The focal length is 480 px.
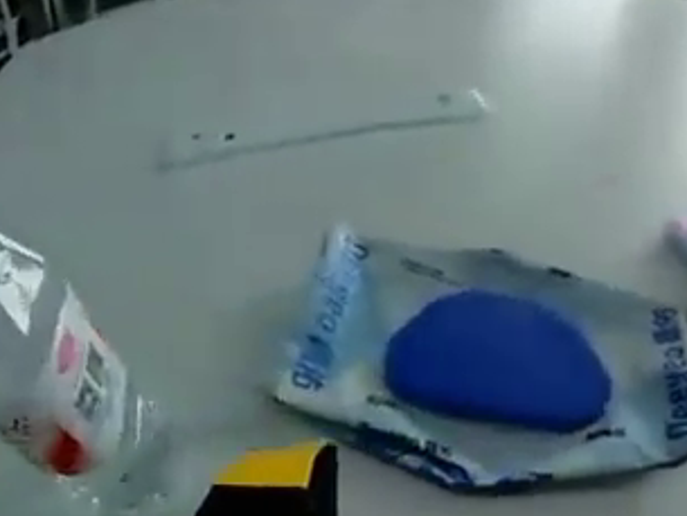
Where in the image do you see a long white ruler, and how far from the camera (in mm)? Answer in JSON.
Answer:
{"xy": [332, 127], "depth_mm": 402}

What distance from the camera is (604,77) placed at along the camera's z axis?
47.2 centimetres

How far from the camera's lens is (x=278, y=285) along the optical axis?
0.927 feet

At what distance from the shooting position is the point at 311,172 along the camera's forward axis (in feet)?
1.175

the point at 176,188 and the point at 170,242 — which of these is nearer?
the point at 170,242

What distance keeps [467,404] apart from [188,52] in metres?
0.557

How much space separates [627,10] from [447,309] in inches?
32.91

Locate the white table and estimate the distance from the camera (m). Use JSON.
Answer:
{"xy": [417, 50], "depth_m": 0.519}

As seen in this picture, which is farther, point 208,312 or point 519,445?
point 208,312

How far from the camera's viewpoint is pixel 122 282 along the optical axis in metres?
0.295

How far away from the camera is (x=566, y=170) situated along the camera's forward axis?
1.124ft

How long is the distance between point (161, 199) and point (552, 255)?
28.8cm

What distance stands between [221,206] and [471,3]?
0.565m

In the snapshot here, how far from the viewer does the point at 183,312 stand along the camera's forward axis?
274 mm

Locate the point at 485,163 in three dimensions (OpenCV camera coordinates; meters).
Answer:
(0.108, -0.074, 0.352)

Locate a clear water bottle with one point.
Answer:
(16,343)

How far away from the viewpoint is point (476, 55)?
50.7 cm

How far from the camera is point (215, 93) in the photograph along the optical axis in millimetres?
469

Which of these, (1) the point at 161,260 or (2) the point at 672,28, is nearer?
(1) the point at 161,260

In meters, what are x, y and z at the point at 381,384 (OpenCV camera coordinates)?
(0.016, 0.060, 0.223)
